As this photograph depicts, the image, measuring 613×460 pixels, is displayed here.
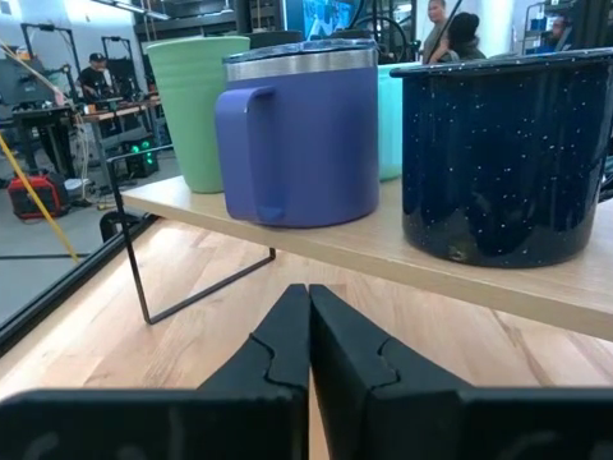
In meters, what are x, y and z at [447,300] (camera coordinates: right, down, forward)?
(0.147, 0.075, 0.449)

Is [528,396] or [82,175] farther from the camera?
[82,175]

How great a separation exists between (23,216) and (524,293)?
4.752m

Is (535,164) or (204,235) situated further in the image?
(204,235)

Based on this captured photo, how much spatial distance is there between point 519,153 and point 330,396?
0.458 ft

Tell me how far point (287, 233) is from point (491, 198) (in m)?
0.116

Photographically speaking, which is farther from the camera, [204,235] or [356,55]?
[204,235]

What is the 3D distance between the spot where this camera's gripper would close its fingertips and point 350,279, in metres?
0.401

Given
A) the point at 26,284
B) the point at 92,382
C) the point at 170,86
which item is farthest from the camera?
the point at 26,284

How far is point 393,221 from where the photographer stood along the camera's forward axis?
0.859ft

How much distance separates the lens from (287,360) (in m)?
0.065

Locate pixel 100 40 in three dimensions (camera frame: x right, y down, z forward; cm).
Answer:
(-224.2, -206.2, 430.9)

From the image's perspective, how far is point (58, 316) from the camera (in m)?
0.467

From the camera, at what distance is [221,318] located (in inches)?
17.41

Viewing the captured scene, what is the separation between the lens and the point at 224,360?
1.228ft

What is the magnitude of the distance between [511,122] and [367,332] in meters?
0.133

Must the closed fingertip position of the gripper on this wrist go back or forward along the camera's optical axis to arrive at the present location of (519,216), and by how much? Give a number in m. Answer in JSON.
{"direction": "forward", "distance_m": 0.074}

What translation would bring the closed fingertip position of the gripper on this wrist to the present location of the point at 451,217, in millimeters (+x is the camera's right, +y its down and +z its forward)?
(66, -26, 87)

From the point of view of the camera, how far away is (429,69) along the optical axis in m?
0.179

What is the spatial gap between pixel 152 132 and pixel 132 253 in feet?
17.687

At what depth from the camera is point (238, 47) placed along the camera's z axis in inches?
12.84

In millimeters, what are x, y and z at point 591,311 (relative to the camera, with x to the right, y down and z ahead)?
(107, 31, 164)

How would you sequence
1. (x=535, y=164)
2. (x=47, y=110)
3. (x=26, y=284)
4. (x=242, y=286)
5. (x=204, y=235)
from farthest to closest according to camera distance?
(x=47, y=110) → (x=26, y=284) → (x=204, y=235) → (x=242, y=286) → (x=535, y=164)

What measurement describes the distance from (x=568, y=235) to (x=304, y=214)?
13.4cm

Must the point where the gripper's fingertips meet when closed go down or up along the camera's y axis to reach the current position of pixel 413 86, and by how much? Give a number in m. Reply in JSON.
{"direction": "up", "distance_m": 0.085}

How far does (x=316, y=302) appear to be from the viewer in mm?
93

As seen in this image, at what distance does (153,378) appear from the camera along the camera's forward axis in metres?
0.356
